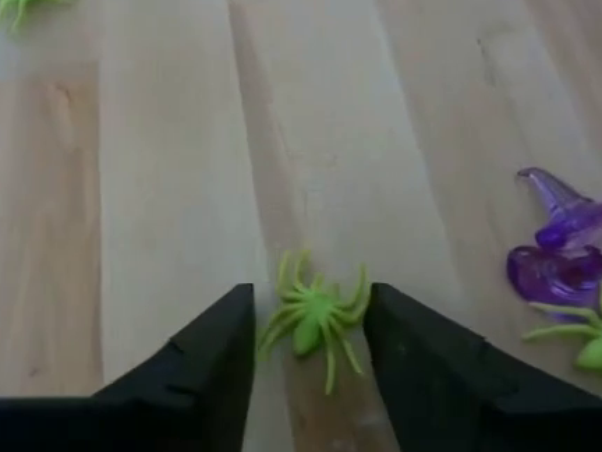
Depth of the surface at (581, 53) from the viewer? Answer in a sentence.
The depth of the surface at (581, 53) is 13 cm.

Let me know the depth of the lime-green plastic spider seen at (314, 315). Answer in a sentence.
In this image, the depth of the lime-green plastic spider seen at (314, 315) is roughly 10 cm.

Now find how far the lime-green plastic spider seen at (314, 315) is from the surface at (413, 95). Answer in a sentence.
The distance of the surface at (413, 95) from the lime-green plastic spider seen at (314, 315) is about 7 cm.

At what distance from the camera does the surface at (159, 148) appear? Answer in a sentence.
The photo places the surface at (159, 148) at a depth of 12 cm.

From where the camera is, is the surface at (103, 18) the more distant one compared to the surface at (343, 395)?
Yes

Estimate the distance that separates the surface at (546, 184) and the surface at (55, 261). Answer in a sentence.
Taking depth into account, the surface at (546, 184) and the surface at (55, 261) are 13 cm apart.

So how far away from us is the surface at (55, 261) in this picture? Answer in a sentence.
The depth at the surface at (55, 261) is 11 cm.

